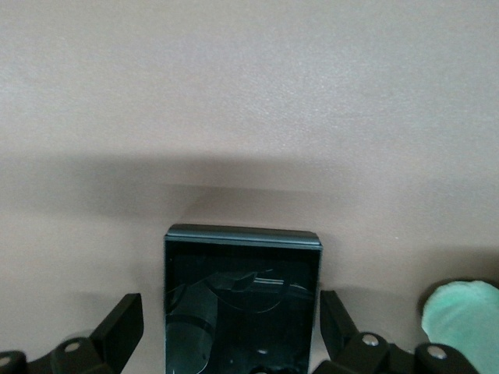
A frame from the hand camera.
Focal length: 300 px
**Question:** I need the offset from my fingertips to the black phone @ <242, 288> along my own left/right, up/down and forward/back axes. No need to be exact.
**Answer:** 0 in to the right; 1 in up; 1 in back

